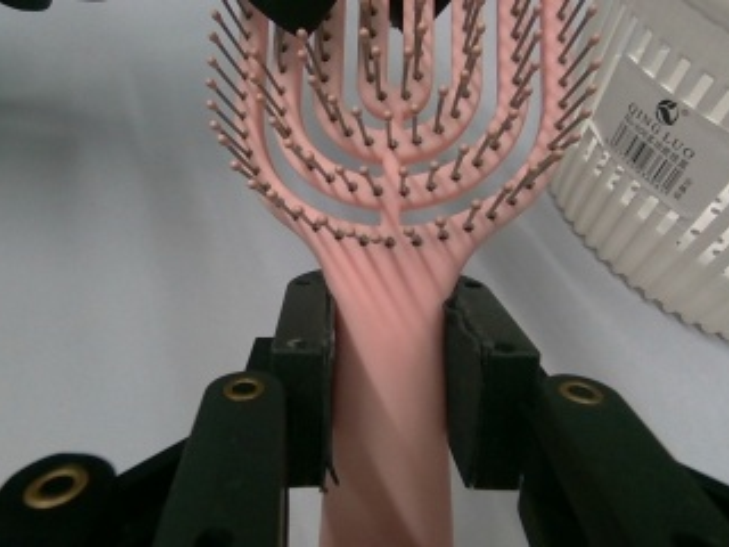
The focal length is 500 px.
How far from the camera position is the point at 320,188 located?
0.087 meters

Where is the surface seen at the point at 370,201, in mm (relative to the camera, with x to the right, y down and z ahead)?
(1, -13, 88)

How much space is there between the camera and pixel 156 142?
0.237 m

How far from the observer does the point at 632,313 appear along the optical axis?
0.638 ft

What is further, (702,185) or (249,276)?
(249,276)

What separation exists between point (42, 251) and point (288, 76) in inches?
6.48

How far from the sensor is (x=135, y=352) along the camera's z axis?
174 millimetres

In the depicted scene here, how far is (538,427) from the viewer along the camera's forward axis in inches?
2.66

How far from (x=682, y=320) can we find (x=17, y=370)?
24.5 cm

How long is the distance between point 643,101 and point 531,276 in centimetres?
7.2

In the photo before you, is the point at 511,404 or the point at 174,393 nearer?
the point at 511,404

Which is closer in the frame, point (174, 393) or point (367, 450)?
point (367, 450)

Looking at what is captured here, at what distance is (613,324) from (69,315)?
0.674 feet

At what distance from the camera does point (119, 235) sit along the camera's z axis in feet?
0.666

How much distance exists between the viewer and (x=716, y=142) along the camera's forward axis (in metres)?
0.144

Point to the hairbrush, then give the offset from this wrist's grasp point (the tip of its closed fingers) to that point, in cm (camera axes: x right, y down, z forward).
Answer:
[388, 343], offset (0.2, 0.6, -2.7)

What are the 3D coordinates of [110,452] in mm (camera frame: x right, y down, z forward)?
(-81, 57, 153)

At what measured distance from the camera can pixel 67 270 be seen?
0.192m
